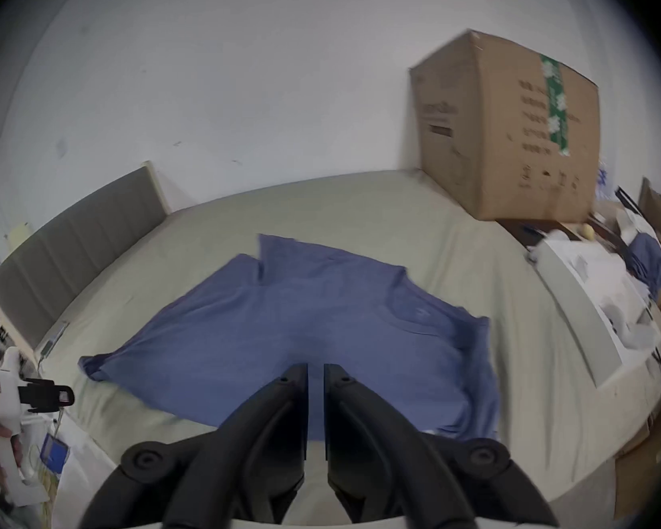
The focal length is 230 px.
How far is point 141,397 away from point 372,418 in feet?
1.244

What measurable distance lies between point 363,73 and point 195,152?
3.180 ft

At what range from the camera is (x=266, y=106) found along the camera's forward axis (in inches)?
35.88

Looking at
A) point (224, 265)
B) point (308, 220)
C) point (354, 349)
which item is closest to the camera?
point (354, 349)

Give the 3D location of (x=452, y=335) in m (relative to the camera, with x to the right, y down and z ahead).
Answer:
(0.169, 0.095, 0.277)

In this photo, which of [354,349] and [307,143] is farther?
[307,143]

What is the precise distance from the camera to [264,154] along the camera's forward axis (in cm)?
105.5

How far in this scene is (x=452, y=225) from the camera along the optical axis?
52.6 centimetres

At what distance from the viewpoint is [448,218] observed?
559mm

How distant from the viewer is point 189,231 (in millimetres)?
796

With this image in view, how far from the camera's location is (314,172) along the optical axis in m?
1.107

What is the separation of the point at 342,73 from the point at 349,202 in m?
0.679

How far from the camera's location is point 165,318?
378mm

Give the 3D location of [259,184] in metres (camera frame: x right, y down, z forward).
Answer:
(-0.377, -0.437, 1.150)

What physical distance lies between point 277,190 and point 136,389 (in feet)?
3.093

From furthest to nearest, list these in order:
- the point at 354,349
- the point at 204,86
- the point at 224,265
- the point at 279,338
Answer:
the point at 204,86 → the point at 224,265 → the point at 279,338 → the point at 354,349

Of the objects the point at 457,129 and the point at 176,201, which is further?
the point at 176,201

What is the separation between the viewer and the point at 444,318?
301 mm

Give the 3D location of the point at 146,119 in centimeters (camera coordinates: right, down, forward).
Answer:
(-107.8, -89.2, 87.9)

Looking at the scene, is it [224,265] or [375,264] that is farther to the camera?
[224,265]

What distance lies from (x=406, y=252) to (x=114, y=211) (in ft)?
4.337

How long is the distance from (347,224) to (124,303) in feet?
2.178

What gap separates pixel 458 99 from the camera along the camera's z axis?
1.576 feet
